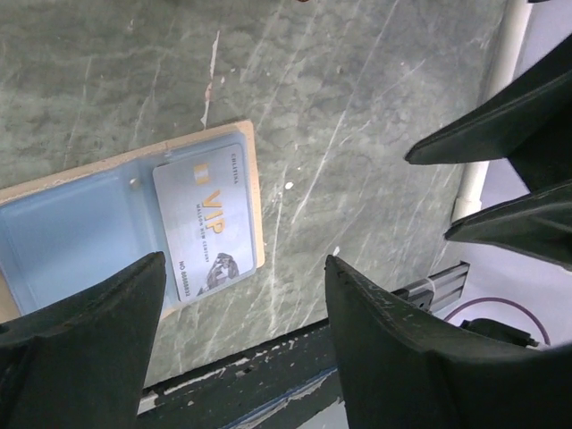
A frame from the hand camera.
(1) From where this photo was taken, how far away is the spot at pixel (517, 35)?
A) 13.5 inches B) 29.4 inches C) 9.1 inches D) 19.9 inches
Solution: D) 19.9 inches
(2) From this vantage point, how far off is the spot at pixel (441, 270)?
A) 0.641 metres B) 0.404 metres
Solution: A) 0.641 metres
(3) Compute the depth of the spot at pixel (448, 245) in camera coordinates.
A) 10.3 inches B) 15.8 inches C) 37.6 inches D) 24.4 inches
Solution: D) 24.4 inches
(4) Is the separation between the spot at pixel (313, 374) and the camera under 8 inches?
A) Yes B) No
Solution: B) No
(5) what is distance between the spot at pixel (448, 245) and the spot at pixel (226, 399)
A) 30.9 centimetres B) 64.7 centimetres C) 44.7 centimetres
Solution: C) 44.7 centimetres
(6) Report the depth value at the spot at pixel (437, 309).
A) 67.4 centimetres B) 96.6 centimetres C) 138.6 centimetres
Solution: A) 67.4 centimetres
